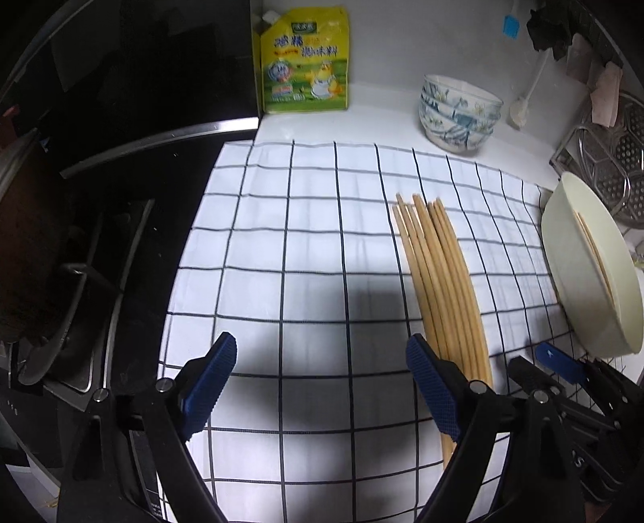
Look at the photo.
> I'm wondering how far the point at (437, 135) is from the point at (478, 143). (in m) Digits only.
0.06
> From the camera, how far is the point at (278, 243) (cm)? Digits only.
20
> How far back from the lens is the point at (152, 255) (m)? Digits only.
0.19
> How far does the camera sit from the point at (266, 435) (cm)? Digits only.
13
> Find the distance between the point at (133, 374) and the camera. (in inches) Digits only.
6
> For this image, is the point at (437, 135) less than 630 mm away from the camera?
yes
